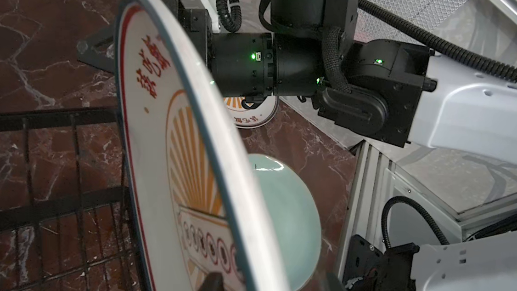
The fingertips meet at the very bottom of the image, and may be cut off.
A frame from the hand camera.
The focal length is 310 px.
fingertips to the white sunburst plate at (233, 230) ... 40 mm
